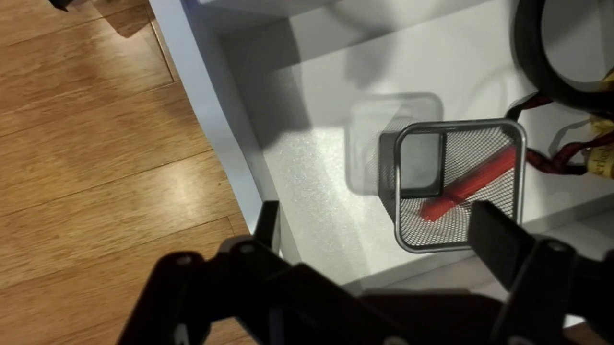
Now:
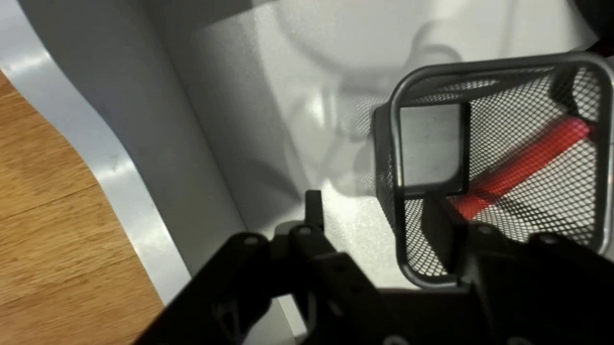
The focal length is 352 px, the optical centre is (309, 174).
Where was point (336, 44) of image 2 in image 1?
[356, 89]
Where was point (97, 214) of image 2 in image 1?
[131, 200]
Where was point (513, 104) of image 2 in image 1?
[474, 138]
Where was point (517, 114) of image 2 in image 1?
[477, 144]
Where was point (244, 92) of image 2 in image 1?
[290, 119]
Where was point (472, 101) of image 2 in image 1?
[447, 133]
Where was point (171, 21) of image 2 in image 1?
[243, 68]
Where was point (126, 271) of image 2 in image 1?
[154, 250]
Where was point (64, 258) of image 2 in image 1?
[100, 237]
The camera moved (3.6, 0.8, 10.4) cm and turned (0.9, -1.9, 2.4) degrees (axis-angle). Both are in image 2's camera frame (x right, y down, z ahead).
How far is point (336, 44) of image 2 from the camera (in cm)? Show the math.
In image 1: (356, 89)
Lens distortion: small
With the camera's turn undone = (356, 89) rotated by (-0.9, 1.9, -2.4) degrees = (364, 92)
Parallax in y = 92 - 44 = 48 px
Pixels from centre = 92 - 174 = -82 px
Depth = (focal length * move down - pixels from centre * move ahead) / parallax = (352 * 0.8 - (-82) * 10.4) / 48 = (281.6 - (-852.8)) / 48 = 1134.4 / 48 = 23.6 cm
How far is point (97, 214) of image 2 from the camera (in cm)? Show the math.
In image 1: (131, 200)
Lens distortion: small
With the camera's turn undone = (131, 200) rotated by (-0.9, 1.9, -2.4) degrees = (147, 212)
Parallax in x = 147 - 97 = 50 px
Pixels from centre = 147 - 309 = -162 px
Depth = (focal length * move right - pixels from centre * move ahead) / parallax = (352 * 3.6 - (-162) * 10.4) / 50 = (1267.2 - (-1684.8)) / 50 = 2952 / 50 = 59.0 cm
